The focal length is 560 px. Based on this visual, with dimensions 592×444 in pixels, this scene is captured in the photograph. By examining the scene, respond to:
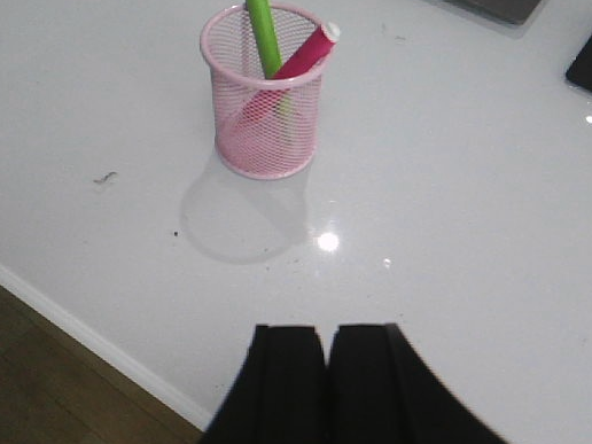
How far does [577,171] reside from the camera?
0.46 m

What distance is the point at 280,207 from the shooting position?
425mm

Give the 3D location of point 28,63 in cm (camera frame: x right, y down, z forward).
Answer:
(-23.2, -13.7, 50.2)

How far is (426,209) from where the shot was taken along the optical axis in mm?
432

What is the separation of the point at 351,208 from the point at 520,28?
0.995 ft

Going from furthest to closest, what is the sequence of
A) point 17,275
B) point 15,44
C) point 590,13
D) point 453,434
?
point 590,13 → point 15,44 → point 17,275 → point 453,434

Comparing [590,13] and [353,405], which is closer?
[353,405]

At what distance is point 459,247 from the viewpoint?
413mm

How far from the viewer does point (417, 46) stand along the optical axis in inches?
21.58

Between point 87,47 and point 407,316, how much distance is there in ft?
1.22

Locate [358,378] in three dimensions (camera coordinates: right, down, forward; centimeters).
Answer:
(1.1, 2.7, 9.9)

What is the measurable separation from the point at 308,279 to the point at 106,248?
0.14m

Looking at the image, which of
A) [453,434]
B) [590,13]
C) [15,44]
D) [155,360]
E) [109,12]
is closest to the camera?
[453,434]

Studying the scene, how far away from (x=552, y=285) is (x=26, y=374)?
3.510ft

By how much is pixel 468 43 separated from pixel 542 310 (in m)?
0.29

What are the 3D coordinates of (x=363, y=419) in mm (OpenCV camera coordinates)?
(11, 31, 89)

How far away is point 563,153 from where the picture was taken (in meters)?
0.47

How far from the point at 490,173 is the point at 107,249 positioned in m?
0.30

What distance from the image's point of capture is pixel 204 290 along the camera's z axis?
0.38 meters

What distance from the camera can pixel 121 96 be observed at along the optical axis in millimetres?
485

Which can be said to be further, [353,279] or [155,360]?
[353,279]

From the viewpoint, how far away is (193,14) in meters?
0.56
